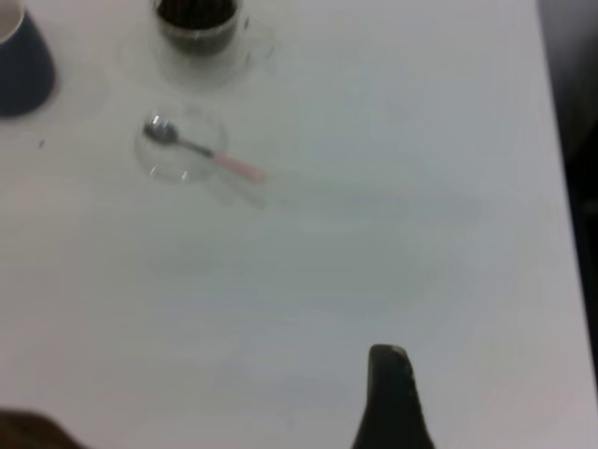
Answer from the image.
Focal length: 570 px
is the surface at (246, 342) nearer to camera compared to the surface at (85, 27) yes
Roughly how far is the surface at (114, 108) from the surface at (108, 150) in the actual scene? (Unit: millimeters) 49 mm
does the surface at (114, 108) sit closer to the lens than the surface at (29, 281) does no
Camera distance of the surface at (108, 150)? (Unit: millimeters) 550 mm
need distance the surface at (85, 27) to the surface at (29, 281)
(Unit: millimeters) 291 mm
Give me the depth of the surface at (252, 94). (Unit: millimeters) 593 mm
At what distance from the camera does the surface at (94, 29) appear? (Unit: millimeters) 616 mm
